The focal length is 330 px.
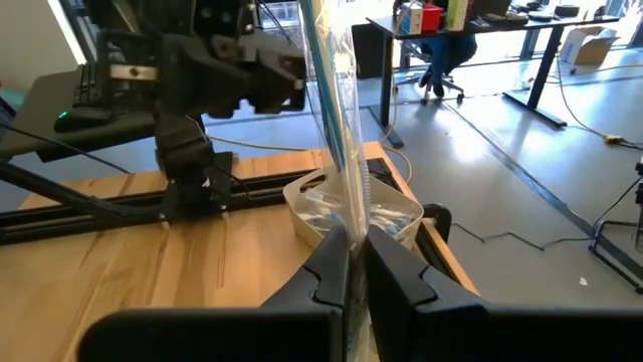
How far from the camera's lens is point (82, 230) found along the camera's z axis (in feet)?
1.872

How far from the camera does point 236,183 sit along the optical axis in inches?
25.60

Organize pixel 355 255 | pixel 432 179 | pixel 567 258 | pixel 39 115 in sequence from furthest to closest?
pixel 432 179 → pixel 567 258 → pixel 39 115 → pixel 355 255

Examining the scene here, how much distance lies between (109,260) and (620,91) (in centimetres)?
427.2

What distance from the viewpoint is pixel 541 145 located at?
2419 millimetres

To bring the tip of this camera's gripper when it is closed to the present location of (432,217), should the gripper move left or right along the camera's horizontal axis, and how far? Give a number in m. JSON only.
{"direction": "right", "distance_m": 0.167}

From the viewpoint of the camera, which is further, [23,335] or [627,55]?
[627,55]

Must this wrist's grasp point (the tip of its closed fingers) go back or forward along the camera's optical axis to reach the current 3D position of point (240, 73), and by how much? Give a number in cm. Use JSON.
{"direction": "forward", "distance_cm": 11.5}

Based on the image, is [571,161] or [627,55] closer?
[571,161]

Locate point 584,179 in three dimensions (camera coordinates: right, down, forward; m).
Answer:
(1.636, -0.009, 2.048)

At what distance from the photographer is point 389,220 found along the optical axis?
461mm

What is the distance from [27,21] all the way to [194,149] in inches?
130.74

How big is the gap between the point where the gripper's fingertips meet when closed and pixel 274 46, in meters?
0.264

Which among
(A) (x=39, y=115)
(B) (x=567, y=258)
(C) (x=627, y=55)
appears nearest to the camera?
(A) (x=39, y=115)

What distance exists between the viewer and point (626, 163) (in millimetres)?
2171

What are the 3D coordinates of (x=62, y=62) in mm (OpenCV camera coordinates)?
(-2366, -1053, 2865)

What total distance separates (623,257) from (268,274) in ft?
5.911

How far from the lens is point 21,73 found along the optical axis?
2773mm

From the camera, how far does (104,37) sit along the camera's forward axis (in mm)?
227

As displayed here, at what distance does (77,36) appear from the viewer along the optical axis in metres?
2.868

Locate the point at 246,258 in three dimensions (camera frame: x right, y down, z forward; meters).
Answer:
(-0.128, 0.123, 0.513)

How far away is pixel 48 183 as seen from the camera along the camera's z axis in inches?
20.30

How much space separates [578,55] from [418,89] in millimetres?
1895

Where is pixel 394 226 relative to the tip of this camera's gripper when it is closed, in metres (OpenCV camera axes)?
(0.082, 0.045, 0.339)

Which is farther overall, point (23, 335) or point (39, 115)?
point (39, 115)

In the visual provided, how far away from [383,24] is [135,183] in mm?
2055

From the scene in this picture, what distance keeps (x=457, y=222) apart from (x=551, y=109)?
1.918m
